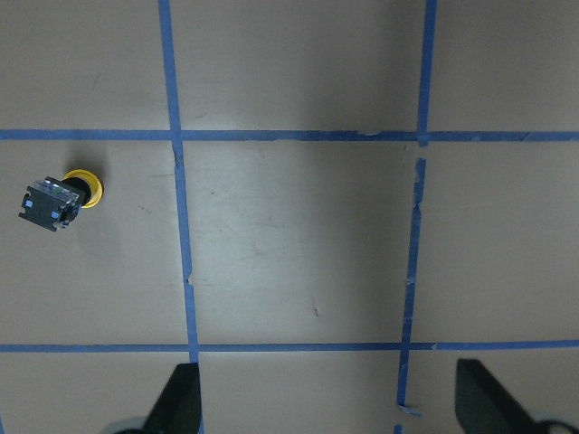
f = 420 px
Pixel (84, 33) vs pixel (553, 240), which is nearer the lens?
pixel (84, 33)
Pixel (374, 89) vs pixel (505, 334), which is nearer the lens?
pixel (374, 89)
Pixel (198, 140) vs pixel (246, 379), which is nearer the lens?
pixel (198, 140)
What's the range from the camera to pixel (169, 108)? [millimeters]
401 mm
How far from pixel (169, 108) is pixel (246, 379)? [millimeters]
313 mm
Estimate how far pixel (198, 140) lies from pixel (84, 33) in the physical scene. [millimeters]
137 mm
What is the Euclidean distance between pixel (553, 240) and pixel (374, 89)? [millimeters]
254 mm
